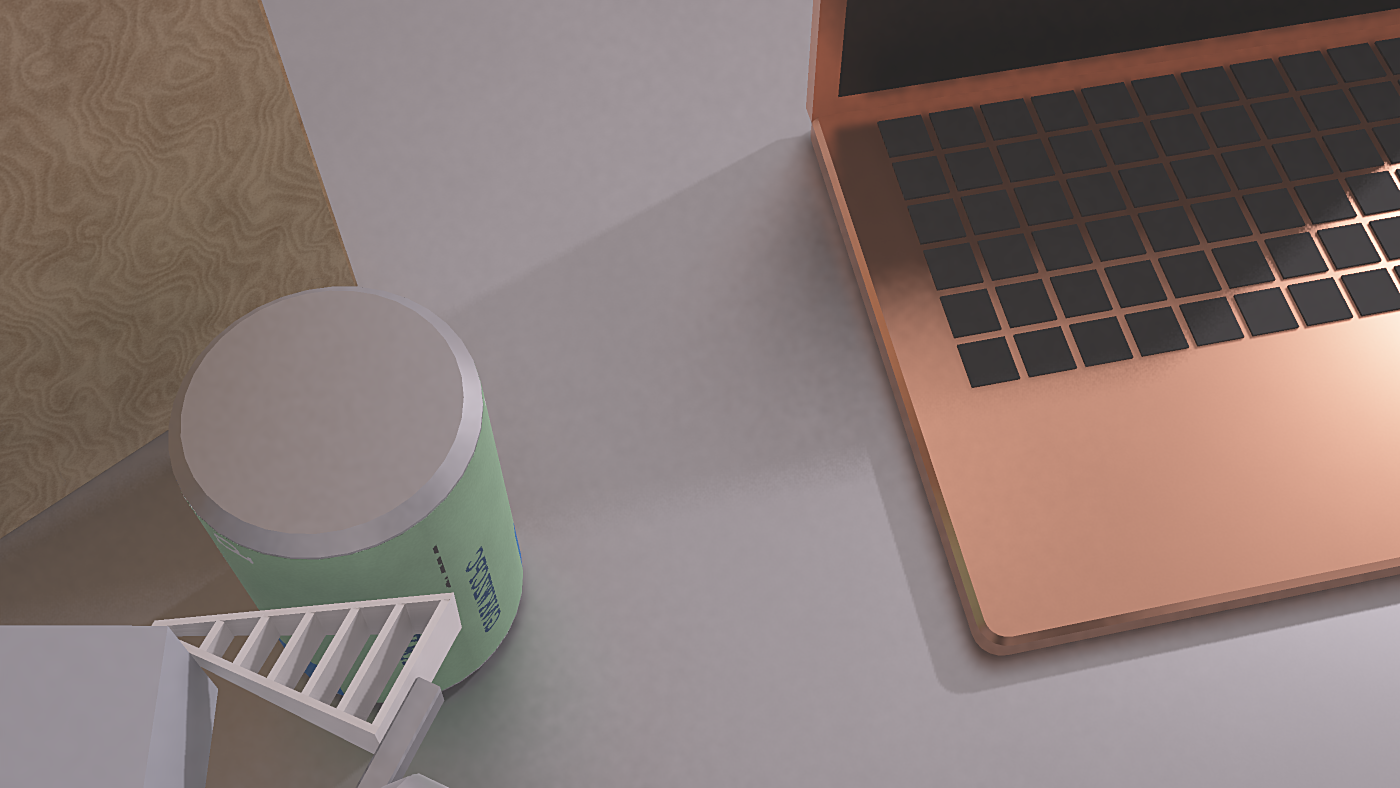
What's the camera's distance to the can at column 351, row 466 (inches)?
Answer:
13 inches.
Camera-to-point column 335, row 274 range (inches)?
Answer:
18 inches.
Give me the range from the camera to point column 328, row 558. [inches]
Answer:
13 inches.
I'm trying to tell which is farther from the camera, point column 33, row 477 or point column 755, row 77.
Answer:
Point column 755, row 77.
From the camera, how far is point column 513, row 749 (inches)?
Answer:
16 inches.
How far from the camera would you say point column 942, row 410 is (inches)?
Answer:
18 inches.
